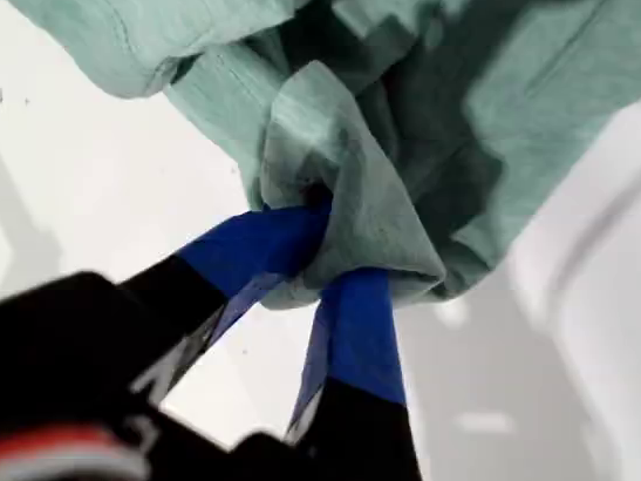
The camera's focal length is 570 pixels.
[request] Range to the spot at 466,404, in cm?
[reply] The distance from the camera to the spot at 466,404 is 23.5 centimetres.
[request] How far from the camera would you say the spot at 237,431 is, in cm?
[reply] The spot at 237,431 sits 29.4 centimetres from the camera.
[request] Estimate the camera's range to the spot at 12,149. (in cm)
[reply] The range from the camera to the spot at 12,149 is 29.8 centimetres.
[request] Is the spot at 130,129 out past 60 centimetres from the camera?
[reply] no
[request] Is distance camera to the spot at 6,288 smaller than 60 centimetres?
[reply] yes
